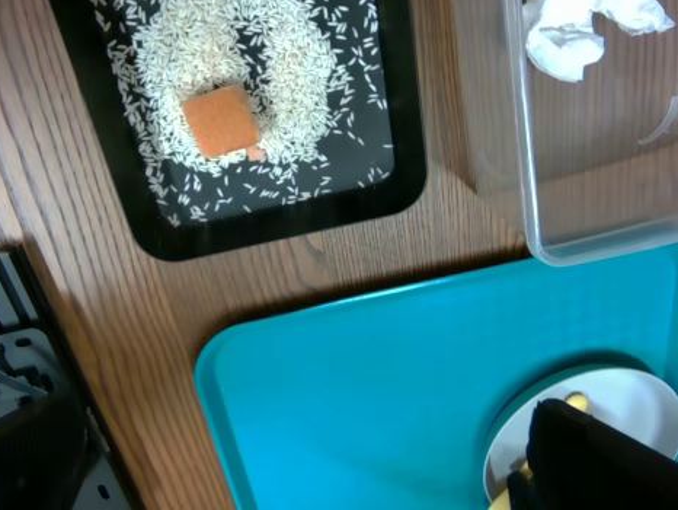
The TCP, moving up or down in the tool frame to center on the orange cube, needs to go two centimetres up.
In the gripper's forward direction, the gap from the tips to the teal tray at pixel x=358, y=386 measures twenty-three centimetres.
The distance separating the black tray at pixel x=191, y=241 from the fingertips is twenty-five centimetres.
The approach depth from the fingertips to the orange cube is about twenty-two centimetres.
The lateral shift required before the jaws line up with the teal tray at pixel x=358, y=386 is four centimetres right.
